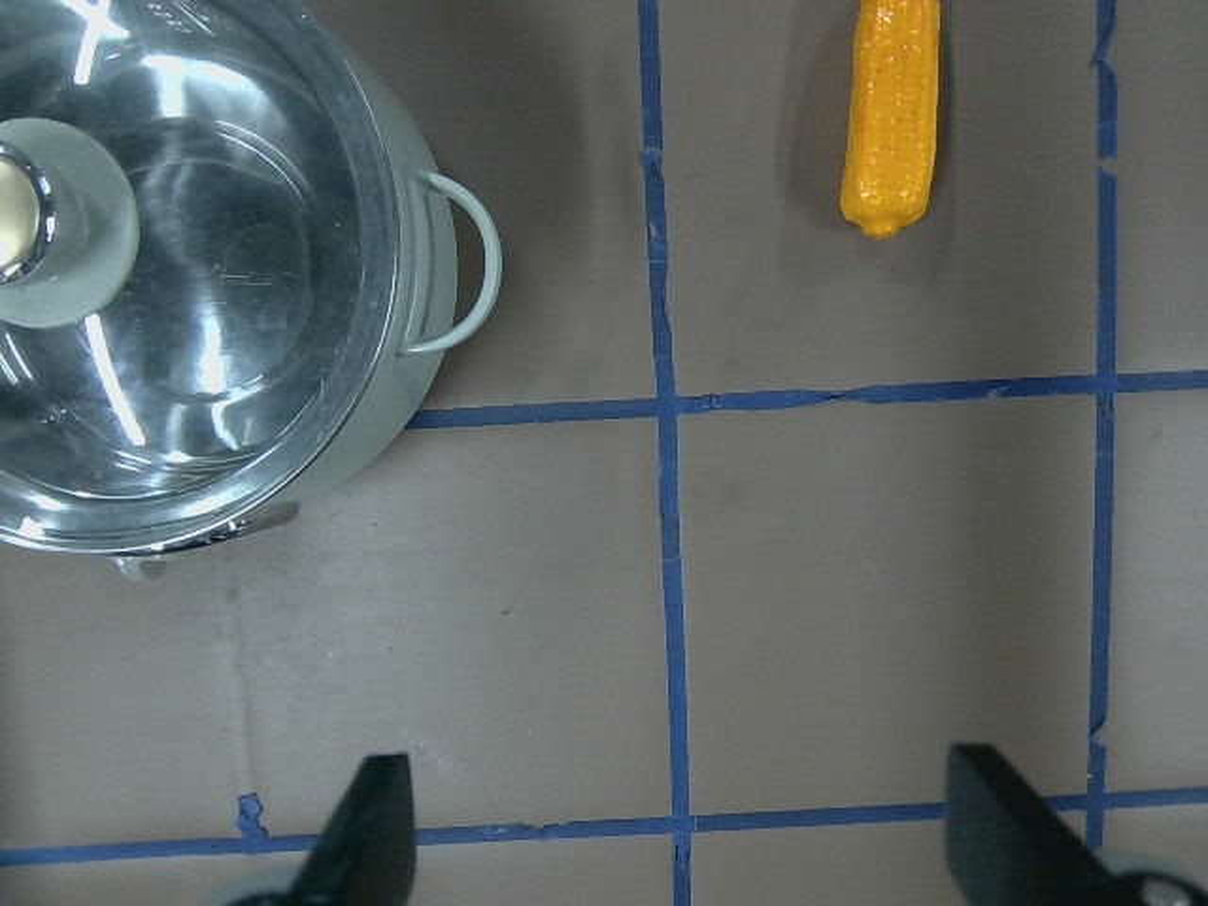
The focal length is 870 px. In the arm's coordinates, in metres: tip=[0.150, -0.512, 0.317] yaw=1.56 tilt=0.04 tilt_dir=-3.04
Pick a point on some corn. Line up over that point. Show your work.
Corn: pixel (891, 114)
Where the gripper would land: (635, 528)
Offset right in the picture ≈ 0.125 m
Offset up in the picture ≈ 0.203 m
Picture right, in the arm's axes = (cos(yaw), sin(yaw)) = (cos(1.56), sin(1.56)) = (0.011, 1.000)
Picture up, in the arm's axes = (-sin(yaw), cos(yaw)) = (-1.000, 0.011)
Move = offset right * picture right + offset up * picture up = 0.125 * (0.011, 1.000) + 0.203 * (-1.000, 0.011) = (-0.202, 0.127) m
Goal = tip + move = (0.150, -0.512) + (-0.202, 0.127) = (-0.052, -0.385) m
Distance to move = sqrt((-0.202)^2 + 0.127^2) = 0.239 m
Lined up to begin with (within 0.02 m)? 0.239 >= 0.02, so no
